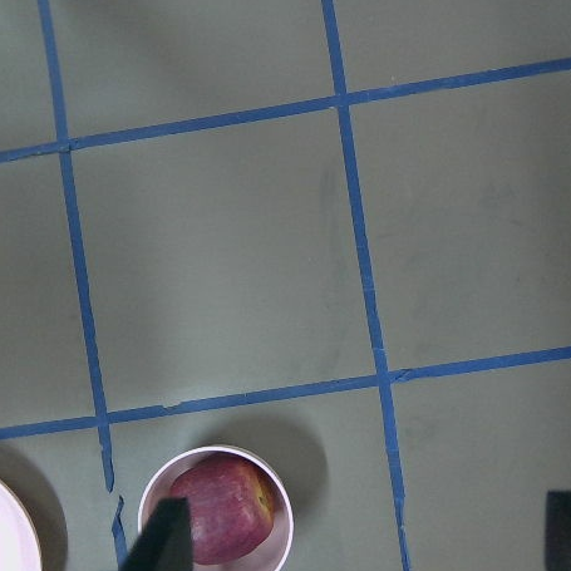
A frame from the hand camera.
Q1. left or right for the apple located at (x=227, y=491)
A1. left

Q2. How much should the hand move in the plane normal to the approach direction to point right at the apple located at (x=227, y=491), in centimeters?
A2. left: 8.5 cm and down: 11.7 cm

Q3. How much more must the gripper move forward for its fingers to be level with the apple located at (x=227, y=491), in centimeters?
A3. 26.8 cm

